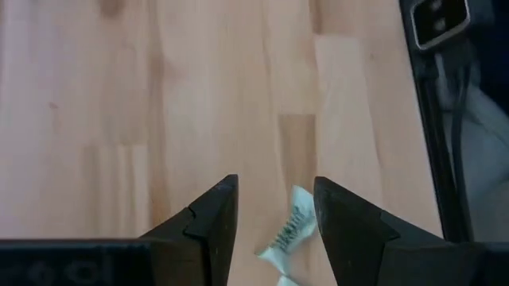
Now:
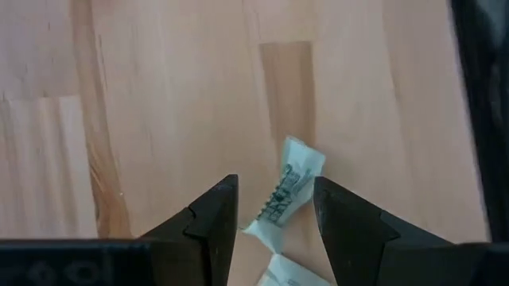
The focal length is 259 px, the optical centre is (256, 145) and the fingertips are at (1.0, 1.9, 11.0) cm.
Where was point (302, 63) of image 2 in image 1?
[308, 130]
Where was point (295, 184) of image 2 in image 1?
[300, 222]
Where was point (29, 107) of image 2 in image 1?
[111, 151]
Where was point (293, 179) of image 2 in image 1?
[299, 218]
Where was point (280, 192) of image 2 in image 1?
[289, 226]
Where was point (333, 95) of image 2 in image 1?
[330, 155]
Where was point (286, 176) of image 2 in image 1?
[294, 215]
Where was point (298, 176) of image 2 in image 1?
[303, 216]
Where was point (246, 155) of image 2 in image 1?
[264, 198]
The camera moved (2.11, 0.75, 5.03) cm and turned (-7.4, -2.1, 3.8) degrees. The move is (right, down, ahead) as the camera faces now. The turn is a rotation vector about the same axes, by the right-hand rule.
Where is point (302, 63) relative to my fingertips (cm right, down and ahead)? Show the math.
In image 1: (308, 130)
Lens distortion: small
Without the rotation = (308, 130) rotated by (7.4, 2.1, -3.8) degrees = (317, 92)
Shift in y = 92 − 63 = 29 px
Pixels from centre = 92 − 145 = -53 px
Depth = (focal length × move down − pixels from centre × move ahead) ÷ shift = (259 × 0.75 − (-53) × 5.03) ÷ 29 = (194.25 − (-266.59)) ÷ 29 = 460.84 ÷ 29 = 15.9 cm
Right of the camera = (x − centre x) × depth ÷ focal length = (302 − 256) × 15.9 ÷ 259 = 2.8 cm
Down from the camera = (y − centre y) × depth ÷ focal length = (63 − 145) × 15.9 ÷ 259 = -5.0 cm
From the fingertips = (right, down, depth) − fingertips = (2.8, -5.0, 15.9) − (1.0, 1.9, 11.0) = (1.8, -6.9, 4.9) cm
Would closing now pinch that exact spot? no
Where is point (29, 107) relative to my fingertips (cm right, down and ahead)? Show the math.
In image 1: (111, 151)
Lens distortion: small
Without the rotation = (111, 151) rotated by (7.4, 2.1, -3.8) degrees = (122, 127)
Shift in x = 122 − 29 = 93 px
Pixels from centre = 122 − 256 = -134 px
Depth = (focal length × move right − pixels from centre × move ahead) ÷ shift = (259 × 2.11 − (-134) × 5.03) ÷ 93 = (546.49 − (-674.02)) ÷ 93 = 1220.51 ÷ 93 = 13.1 cm
Right of the camera ≈ -11.7 cm
Down from the camera ≈ -2.0 cm
From the fingertips = (right, down, depth) − fingertips = (-11.7, -2.0, 13.1) − (1.0, 1.9, 11.0) = (-12.7, -3.9, 2.1) cm
Would closing now pinch that exact spot? no
